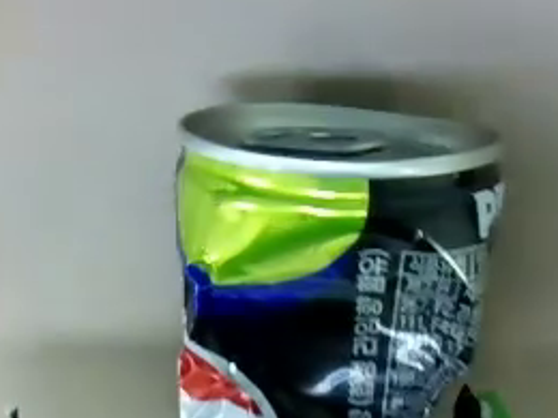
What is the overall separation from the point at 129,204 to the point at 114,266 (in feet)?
0.047

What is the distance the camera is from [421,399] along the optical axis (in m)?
0.118

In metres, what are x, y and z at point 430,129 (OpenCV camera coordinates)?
(0.025, -0.013, 0.127)

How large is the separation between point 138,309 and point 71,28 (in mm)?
61

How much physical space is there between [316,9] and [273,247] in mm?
56

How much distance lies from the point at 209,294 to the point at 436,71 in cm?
6.4

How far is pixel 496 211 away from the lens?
116mm

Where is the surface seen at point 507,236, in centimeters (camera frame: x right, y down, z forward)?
(4.5, 0.5, 15.1)

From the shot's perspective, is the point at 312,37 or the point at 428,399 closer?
the point at 428,399

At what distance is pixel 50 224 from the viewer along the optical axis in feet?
0.533

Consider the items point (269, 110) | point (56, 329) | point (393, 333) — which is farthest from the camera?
point (56, 329)

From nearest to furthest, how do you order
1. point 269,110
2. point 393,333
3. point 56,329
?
point 393,333 < point 269,110 < point 56,329

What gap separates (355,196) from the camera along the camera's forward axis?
0.107m

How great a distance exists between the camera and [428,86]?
146 mm

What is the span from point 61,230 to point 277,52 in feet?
0.195

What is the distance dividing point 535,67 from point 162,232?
0.081 meters

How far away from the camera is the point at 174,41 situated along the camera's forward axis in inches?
5.90

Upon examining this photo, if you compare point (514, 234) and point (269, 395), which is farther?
point (514, 234)

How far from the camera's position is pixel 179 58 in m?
0.151

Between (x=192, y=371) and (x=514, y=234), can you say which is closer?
(x=192, y=371)

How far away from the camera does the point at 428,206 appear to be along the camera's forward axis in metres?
0.109

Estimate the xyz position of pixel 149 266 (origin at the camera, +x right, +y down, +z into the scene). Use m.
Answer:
(-0.027, 0.012, 0.162)

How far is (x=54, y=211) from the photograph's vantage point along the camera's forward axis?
0.531ft
